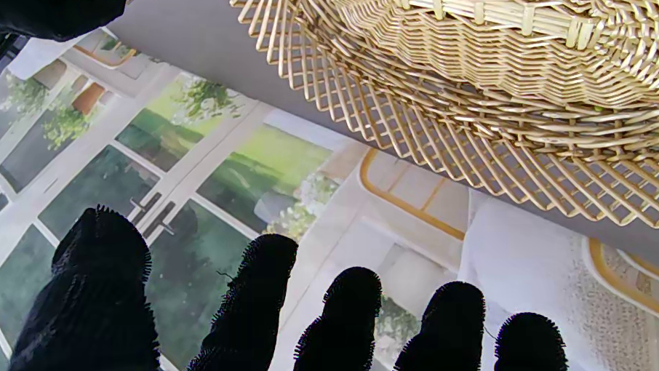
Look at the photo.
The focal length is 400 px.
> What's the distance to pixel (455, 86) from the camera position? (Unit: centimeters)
32.8 centimeters.
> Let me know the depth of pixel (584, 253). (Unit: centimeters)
48.9 centimeters.
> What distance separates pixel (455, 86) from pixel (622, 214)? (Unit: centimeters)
14.1 centimeters.
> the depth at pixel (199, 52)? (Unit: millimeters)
681 millimeters.
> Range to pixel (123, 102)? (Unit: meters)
0.816 meters.
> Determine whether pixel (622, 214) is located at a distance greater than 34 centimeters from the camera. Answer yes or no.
No.
